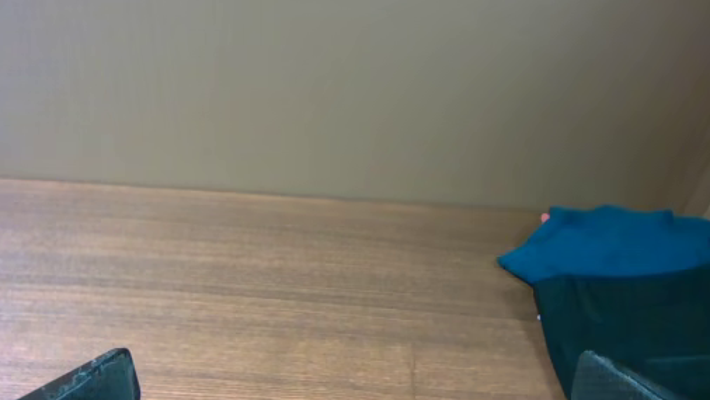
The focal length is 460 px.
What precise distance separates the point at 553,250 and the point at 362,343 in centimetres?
22.3

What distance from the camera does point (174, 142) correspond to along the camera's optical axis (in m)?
0.592

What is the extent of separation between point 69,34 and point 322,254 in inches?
15.29

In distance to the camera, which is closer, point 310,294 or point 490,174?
point 310,294

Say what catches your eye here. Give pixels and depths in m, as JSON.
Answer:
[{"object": "beige wall", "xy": [341, 69], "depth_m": 0.545}]

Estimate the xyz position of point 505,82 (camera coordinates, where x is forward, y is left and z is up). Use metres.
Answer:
(0.549, -0.183, 0.143)

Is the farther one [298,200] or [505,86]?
[298,200]

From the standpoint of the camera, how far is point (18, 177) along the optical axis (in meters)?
0.619

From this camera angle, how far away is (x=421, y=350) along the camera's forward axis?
0.370 meters

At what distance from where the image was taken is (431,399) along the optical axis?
12.80 inches

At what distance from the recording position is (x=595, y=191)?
61.6 cm

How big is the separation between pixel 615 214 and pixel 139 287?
1.746 feet

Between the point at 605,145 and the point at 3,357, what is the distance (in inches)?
26.14

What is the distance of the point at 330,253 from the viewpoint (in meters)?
0.501

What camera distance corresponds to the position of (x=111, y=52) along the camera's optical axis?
0.540 m

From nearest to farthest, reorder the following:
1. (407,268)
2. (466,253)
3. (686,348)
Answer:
(686,348), (407,268), (466,253)

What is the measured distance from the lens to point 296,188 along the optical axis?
621 mm

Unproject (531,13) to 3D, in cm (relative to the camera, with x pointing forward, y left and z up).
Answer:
(51.2, -20.0, 21.2)
